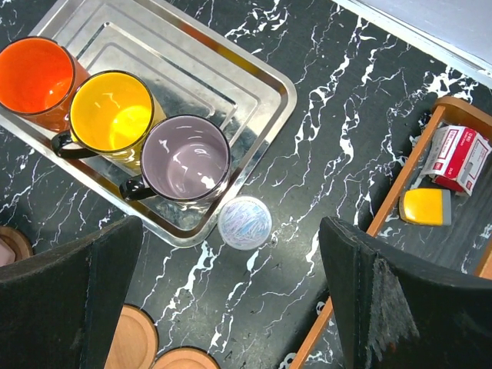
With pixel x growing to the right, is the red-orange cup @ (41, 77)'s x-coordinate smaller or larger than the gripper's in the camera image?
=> Smaller
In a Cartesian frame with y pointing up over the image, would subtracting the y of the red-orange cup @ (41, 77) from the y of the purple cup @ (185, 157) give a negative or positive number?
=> Negative
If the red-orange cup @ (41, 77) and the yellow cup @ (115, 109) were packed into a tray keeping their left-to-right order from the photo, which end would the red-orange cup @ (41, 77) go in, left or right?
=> Left
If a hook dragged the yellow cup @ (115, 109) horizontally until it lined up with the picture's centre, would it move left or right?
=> Right
